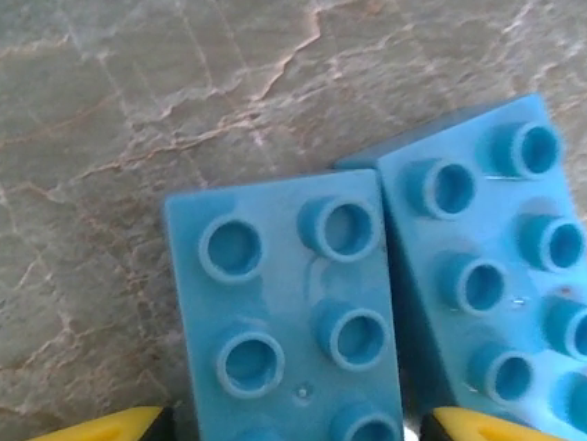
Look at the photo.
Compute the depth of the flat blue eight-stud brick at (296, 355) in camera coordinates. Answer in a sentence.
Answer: The depth is 7.9 centimetres.
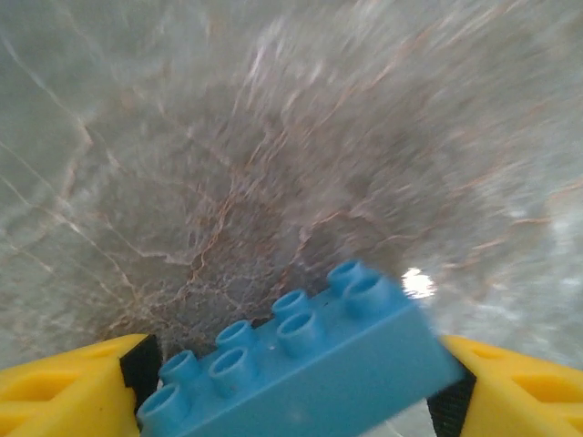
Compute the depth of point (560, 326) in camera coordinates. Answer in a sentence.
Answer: The depth is 11.4 centimetres.
